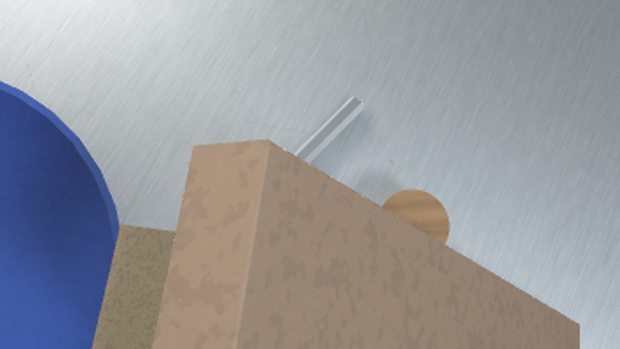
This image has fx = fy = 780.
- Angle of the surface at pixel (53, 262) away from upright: 62°
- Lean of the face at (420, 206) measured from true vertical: 90°
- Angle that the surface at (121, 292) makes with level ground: 0°
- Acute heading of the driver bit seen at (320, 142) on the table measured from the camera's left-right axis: 47°
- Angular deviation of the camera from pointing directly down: 16°
